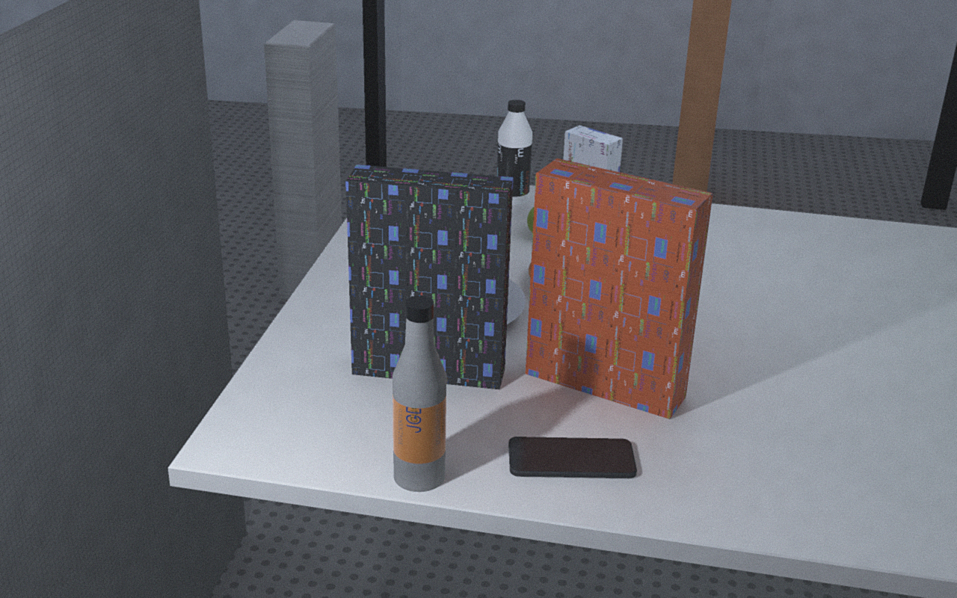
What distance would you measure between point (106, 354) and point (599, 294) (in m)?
0.89

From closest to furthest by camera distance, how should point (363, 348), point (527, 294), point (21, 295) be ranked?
1. point (363, 348)
2. point (21, 295)
3. point (527, 294)

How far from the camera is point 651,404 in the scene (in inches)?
58.12

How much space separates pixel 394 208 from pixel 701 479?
489 mm

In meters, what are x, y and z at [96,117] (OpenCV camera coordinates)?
(-0.583, -0.276, 1.776)

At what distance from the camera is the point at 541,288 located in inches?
58.52

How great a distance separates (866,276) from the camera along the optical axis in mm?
1836

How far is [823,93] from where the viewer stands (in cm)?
500.2

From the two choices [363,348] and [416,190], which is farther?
[363,348]

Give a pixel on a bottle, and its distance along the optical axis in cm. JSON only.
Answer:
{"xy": [419, 404], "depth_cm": 127.3}

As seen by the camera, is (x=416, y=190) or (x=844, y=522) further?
(x=416, y=190)

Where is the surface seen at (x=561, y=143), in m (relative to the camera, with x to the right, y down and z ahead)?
(0.349, -0.658, 4.915)

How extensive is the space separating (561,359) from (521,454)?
7.01 inches

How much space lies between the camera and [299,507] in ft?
9.05

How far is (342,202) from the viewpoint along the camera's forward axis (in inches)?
169.91

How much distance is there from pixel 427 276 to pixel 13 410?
0.65 metres

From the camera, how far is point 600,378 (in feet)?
4.92

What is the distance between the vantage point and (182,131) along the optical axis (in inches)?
82.23
